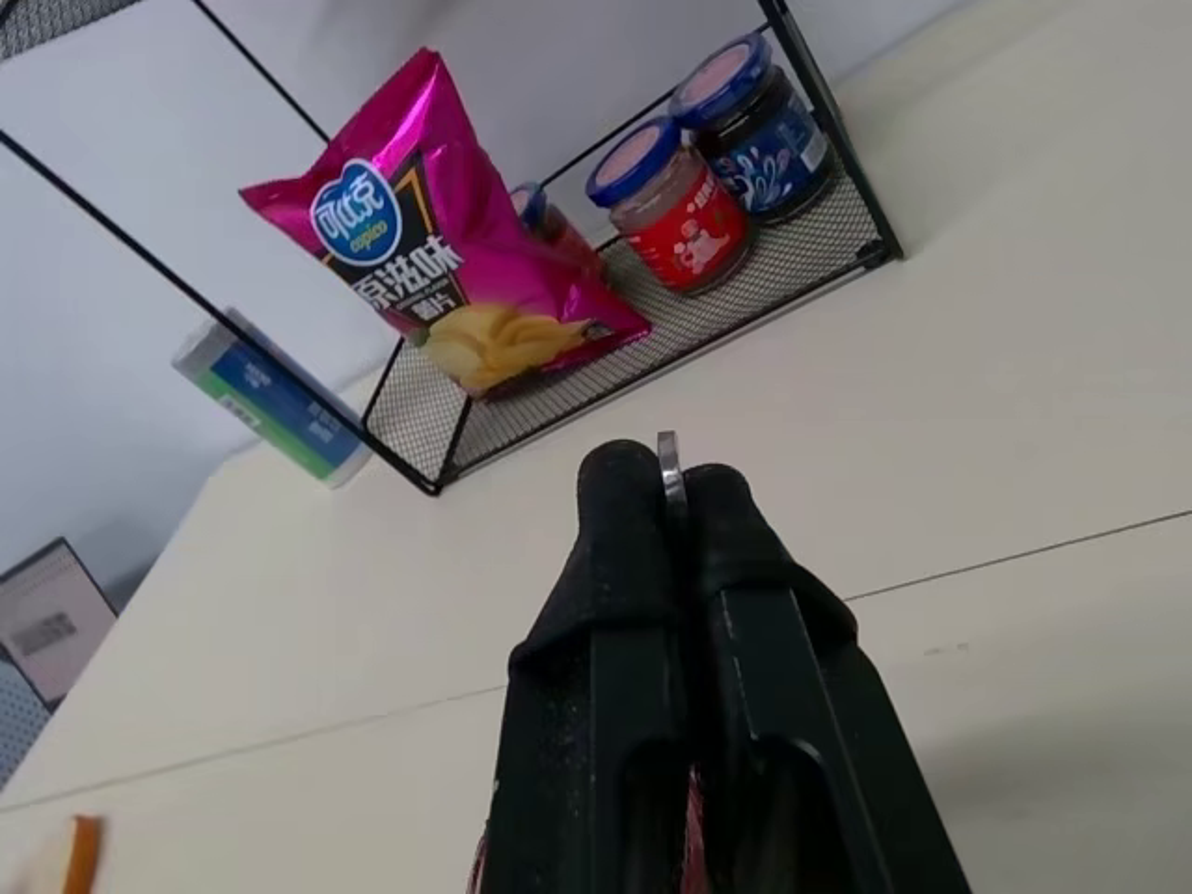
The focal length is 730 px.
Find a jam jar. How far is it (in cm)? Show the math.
Location: (660, 190)
Opposite edges: (618, 142), (727, 274)
Apparent size = √((727 - 618)² + (274 - 142)²) = 171 px
True size ≈ 9.3 cm
Distance from the camera = focal length × true size / apparent size = 730 × 9.3 / 171 = 39.7 cm
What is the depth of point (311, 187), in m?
0.374
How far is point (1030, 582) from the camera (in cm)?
19.5
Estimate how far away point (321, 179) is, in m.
0.372
